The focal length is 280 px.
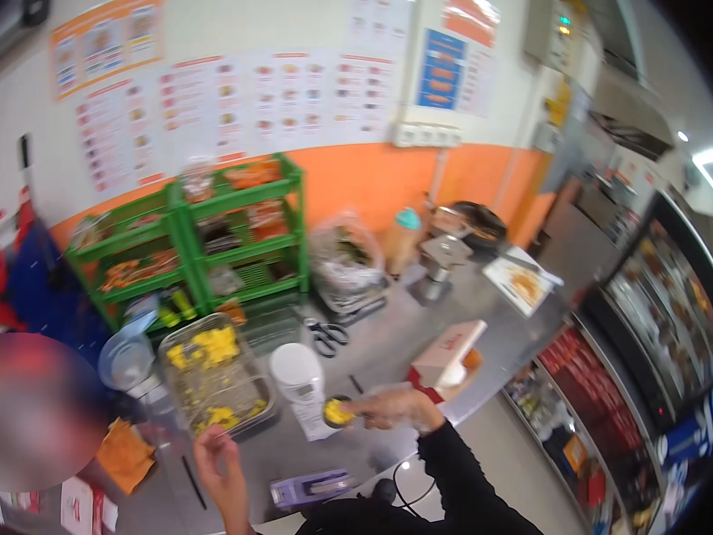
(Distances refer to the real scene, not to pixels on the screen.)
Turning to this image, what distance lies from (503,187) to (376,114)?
1001 millimetres

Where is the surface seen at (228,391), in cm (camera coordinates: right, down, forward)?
(-28.6, 28.0, 52.8)

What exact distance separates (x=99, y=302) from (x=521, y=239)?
238.5 centimetres

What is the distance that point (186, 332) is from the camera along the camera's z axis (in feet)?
1.902

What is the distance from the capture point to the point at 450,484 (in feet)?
1.107

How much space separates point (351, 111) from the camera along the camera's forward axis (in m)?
0.718

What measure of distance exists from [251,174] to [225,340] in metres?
0.414

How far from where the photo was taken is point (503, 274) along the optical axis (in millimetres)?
962

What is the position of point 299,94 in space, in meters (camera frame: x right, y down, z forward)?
(-0.136, -0.450, 0.601)

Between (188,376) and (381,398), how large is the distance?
1.518 ft

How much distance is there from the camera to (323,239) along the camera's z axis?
80.1 centimetres

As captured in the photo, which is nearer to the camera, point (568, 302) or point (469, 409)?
point (469, 409)

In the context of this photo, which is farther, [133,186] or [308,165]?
[308,165]

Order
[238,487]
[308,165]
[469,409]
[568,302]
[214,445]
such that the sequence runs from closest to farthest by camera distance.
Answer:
[238,487]
[214,445]
[469,409]
[308,165]
[568,302]

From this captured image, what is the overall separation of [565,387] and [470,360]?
1005mm

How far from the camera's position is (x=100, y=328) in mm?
454

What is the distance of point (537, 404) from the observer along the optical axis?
4.116 feet

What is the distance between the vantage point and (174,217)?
1.543 feet

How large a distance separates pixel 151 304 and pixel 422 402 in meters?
0.705

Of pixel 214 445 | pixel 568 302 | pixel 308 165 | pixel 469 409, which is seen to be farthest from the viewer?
pixel 568 302

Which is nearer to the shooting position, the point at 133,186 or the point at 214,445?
the point at 214,445

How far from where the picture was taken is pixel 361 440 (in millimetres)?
574

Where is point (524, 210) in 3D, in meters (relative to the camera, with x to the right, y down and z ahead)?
(1.202, -0.409, 1.670)
